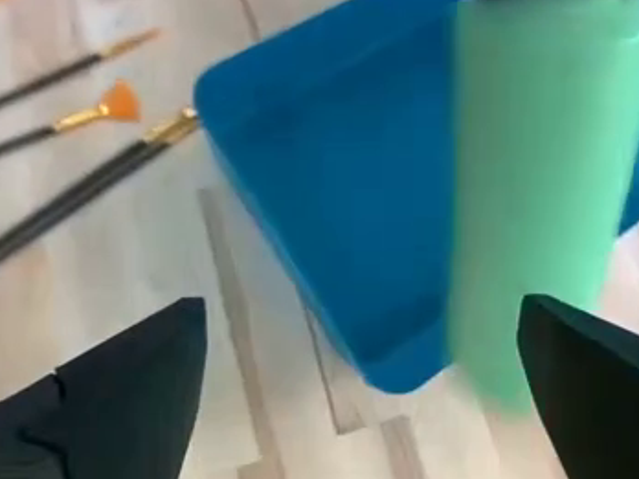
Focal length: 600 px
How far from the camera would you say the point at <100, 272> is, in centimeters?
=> About 33.1 centimeters.
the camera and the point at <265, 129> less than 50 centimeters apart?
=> Yep.
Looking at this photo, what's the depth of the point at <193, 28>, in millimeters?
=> About 367 millimeters.
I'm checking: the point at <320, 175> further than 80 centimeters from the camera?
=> Nope.
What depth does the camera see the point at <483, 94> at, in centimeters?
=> About 13.7 centimeters.
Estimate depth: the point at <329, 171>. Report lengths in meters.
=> About 0.364 meters.
